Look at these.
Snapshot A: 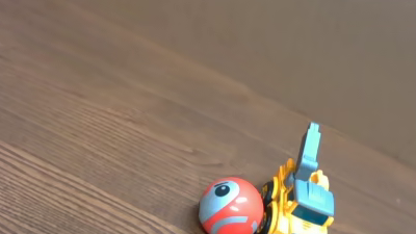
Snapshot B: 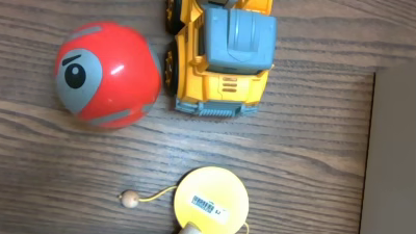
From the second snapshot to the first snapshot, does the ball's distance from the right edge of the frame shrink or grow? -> shrink
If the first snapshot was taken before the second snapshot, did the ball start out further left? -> no
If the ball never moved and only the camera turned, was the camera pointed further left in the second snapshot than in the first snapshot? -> no
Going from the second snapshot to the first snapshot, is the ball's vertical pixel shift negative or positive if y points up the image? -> negative
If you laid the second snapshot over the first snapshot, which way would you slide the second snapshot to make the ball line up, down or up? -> down
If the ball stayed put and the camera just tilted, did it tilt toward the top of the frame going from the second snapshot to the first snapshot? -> yes
